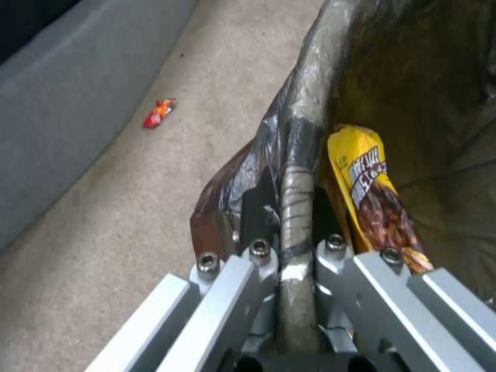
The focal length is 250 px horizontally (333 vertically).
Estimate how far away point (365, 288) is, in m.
0.07
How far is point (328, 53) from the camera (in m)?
0.10
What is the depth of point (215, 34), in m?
0.72
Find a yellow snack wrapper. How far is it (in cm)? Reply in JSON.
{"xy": [383, 225], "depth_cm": 20.0}
